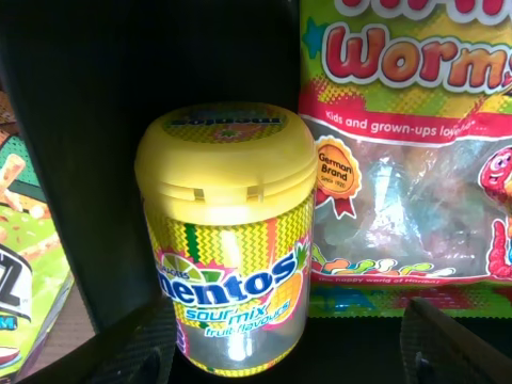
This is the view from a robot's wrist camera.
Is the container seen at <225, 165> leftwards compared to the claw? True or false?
True
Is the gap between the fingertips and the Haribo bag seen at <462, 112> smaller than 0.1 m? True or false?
True
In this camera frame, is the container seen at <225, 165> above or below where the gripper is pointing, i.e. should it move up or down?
Up
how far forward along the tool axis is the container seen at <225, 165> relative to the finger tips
Roughly 0.011 m
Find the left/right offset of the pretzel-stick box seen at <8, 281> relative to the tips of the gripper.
Left by 0.107 m
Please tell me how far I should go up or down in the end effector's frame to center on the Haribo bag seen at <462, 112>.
Up by 0.047 m
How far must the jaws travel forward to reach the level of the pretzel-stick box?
Roughly 0.033 m
